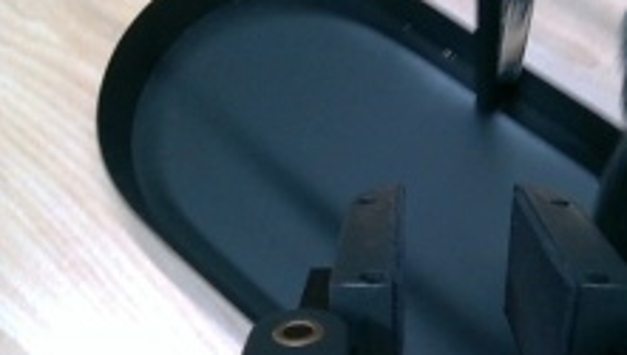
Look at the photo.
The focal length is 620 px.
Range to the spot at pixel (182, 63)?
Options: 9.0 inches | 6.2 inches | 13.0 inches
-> 13.0 inches
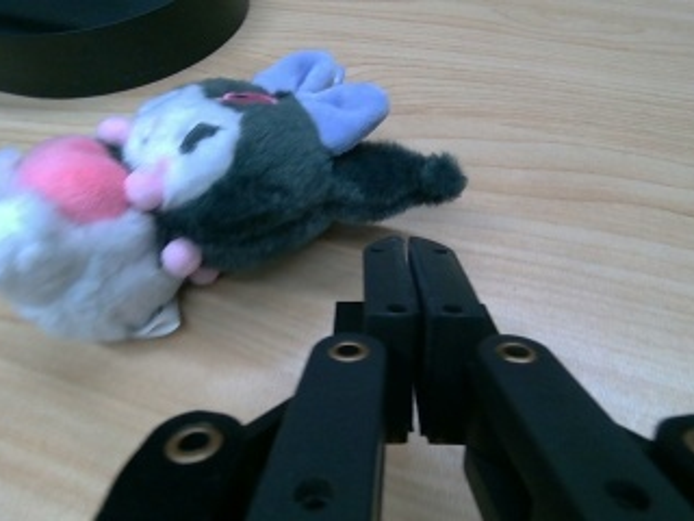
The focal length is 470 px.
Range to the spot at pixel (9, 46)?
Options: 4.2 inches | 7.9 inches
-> 7.9 inches
